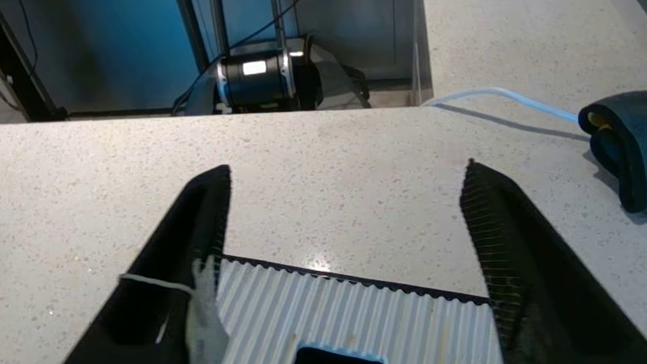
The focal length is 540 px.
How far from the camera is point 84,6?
61.60 inches

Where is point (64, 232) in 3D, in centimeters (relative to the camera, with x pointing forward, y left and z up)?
(44.1, 21.8, -4.3)

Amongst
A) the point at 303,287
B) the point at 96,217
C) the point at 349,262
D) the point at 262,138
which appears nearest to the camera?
the point at 303,287

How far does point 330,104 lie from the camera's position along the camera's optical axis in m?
1.48

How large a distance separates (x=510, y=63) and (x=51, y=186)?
1.480 ft

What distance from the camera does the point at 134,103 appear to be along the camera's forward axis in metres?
1.83

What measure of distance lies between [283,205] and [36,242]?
21.0cm

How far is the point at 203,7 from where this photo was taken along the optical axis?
156.4 centimetres

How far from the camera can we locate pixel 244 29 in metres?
1.33

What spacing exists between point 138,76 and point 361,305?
67.44 inches

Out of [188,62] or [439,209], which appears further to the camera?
[188,62]

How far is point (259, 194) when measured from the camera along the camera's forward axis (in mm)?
447

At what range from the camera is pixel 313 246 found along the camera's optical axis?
401 mm

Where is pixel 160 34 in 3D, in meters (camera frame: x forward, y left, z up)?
(1.622, 0.493, 0.444)

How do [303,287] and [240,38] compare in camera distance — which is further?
[240,38]

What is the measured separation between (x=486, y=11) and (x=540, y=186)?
0.28 m

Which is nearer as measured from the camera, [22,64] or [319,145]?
[319,145]

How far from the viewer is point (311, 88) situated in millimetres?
1471

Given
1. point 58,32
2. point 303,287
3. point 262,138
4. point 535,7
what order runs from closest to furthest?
point 303,287 < point 262,138 < point 535,7 < point 58,32

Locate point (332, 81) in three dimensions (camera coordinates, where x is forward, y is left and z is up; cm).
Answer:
(154.8, -2.3, 28.6)

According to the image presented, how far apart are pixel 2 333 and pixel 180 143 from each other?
21.8 cm

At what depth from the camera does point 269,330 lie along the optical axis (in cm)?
18.6

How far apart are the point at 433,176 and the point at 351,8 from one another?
1.20m
